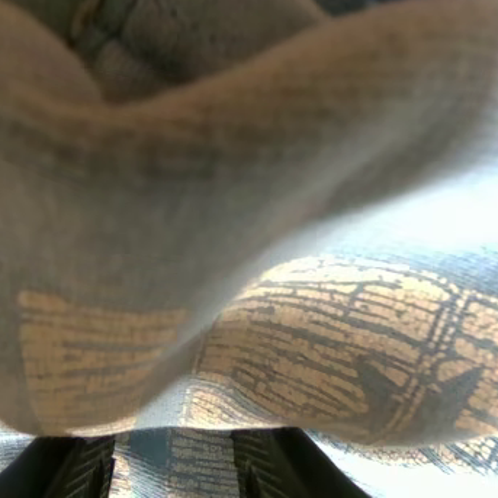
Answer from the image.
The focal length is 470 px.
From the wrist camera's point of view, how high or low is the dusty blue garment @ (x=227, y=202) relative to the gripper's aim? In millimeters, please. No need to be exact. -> Moving 46 mm up aligns it.
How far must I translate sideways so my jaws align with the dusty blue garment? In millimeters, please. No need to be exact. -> Close to 8 mm right.
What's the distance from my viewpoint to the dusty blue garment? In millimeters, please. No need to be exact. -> 71 mm or so.
